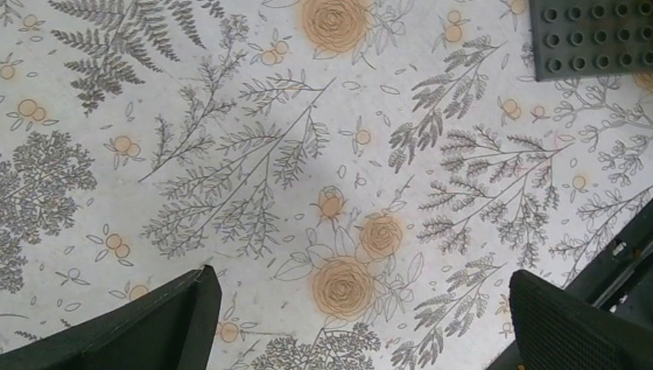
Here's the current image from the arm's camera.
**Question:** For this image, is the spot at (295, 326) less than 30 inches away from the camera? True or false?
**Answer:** True.

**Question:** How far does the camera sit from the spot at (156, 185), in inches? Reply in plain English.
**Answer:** Along the camera's viewing axis, the spot at (156, 185) is 12.7 inches out.

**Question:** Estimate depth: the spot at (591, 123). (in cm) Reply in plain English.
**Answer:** In this image, the depth of the spot at (591, 123) is roughly 32.5 centimetres.

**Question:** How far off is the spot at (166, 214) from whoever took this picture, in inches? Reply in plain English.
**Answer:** Seen from the camera, the spot at (166, 214) lies at a depth of 12.7 inches.

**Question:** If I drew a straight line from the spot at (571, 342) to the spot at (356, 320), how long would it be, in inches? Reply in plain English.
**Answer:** From the spot at (571, 342) to the spot at (356, 320) it is 9.2 inches.

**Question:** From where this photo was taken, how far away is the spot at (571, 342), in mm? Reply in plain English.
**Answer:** The estimated depth of the spot at (571, 342) from the camera is 97 millimetres.

